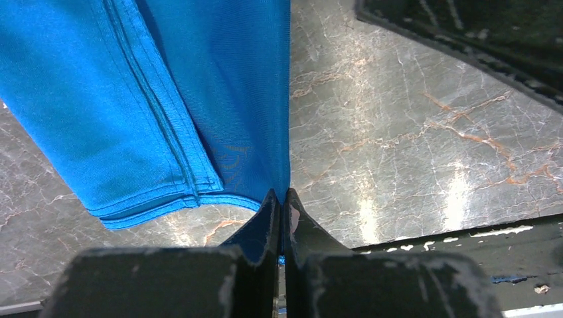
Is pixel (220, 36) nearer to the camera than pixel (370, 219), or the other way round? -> pixel (220, 36)
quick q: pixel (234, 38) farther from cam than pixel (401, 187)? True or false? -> false
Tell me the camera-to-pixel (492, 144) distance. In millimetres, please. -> 178mm
